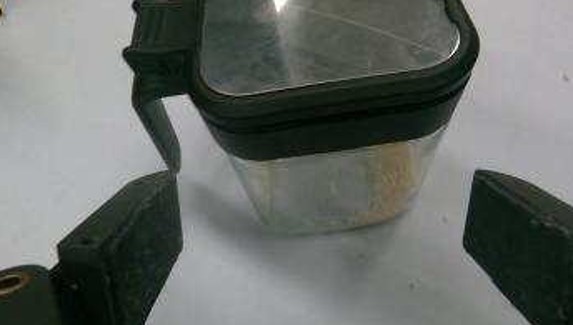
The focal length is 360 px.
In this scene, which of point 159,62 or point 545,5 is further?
point 545,5

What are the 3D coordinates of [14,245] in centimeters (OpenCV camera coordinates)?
(-13.1, 4.0, 17.5)

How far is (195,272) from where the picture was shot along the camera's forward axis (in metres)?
0.156

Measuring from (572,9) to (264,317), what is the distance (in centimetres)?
23.4

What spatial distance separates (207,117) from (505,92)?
0.527 feet

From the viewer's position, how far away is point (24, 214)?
183 mm

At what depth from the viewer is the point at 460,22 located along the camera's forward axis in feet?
0.293

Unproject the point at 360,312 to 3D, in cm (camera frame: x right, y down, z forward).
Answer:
(2.9, 5.8, 13.9)

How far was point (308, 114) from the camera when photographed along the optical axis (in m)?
0.088

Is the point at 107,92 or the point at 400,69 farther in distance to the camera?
the point at 107,92

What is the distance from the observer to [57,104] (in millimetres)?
220

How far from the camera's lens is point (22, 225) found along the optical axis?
180mm

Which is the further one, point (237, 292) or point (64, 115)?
point (64, 115)

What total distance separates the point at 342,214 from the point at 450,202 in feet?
0.172

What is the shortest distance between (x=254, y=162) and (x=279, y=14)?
0.136ft

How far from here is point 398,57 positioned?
87 mm

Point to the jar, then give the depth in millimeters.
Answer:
(333,114), 90 millimeters

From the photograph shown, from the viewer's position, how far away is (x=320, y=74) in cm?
8.8
